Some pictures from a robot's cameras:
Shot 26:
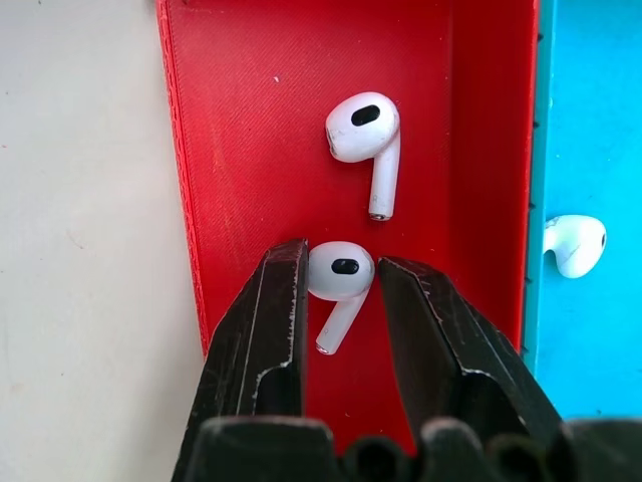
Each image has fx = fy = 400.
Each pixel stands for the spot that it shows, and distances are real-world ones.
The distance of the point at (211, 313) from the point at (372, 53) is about 3.1 inches.
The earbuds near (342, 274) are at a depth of 3.8 inches.
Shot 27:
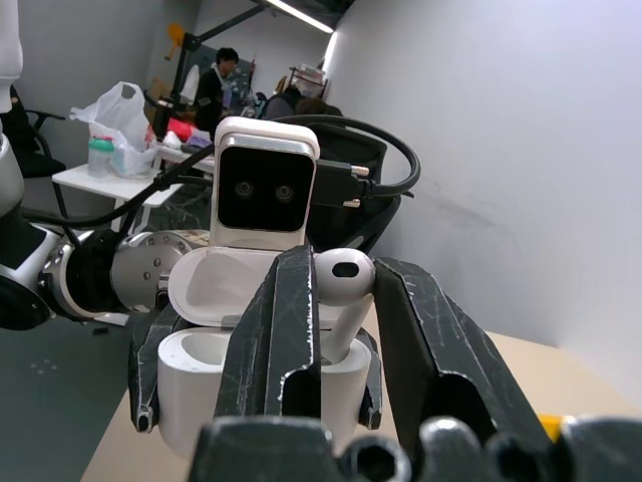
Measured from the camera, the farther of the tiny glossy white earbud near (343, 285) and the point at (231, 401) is the tiny glossy white earbud near (343, 285).
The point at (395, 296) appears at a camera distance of 3.1 inches.
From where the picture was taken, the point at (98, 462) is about 10.8 inches away.
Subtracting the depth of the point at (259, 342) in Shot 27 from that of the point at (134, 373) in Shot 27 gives 2.1 inches.
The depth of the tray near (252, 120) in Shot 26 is 3.9 inches.
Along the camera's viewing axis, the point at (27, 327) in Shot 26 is 4.0 inches out.
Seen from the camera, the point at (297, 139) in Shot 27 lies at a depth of 6.4 inches.
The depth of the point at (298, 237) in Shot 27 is 7.0 inches.
